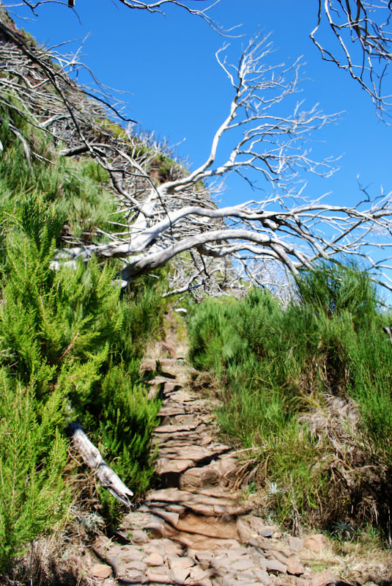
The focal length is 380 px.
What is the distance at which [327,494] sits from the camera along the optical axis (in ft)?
8.87

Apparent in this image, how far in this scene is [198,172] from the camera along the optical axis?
7.09 metres

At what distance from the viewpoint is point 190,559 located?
2445 mm

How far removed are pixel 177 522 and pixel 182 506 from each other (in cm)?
19

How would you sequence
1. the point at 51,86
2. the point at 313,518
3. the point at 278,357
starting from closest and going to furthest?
the point at 313,518
the point at 278,357
the point at 51,86

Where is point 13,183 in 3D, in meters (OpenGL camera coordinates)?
(-2.08, 1.25, -4.30)

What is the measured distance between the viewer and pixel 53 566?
2.01m

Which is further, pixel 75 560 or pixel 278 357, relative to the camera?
pixel 278 357

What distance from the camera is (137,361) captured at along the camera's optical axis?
3.91 meters

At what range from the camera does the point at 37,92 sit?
476 centimetres

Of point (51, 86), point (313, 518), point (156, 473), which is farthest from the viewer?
point (51, 86)

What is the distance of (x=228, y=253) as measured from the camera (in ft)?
22.0

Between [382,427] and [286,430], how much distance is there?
2.69 ft

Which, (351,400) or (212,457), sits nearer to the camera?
(351,400)

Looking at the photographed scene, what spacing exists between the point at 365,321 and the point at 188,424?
8.41 ft

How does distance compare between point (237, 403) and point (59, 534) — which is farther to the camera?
point (237, 403)

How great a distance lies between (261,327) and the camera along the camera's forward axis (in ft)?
16.8

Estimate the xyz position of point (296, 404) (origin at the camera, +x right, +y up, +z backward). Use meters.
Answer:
(0.97, -1.07, -3.63)

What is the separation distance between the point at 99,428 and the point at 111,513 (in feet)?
1.99

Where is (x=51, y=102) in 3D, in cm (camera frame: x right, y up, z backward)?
(-198, 261, -517)

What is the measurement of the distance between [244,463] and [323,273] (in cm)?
214

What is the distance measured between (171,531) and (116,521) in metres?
0.44

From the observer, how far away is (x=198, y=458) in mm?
3869
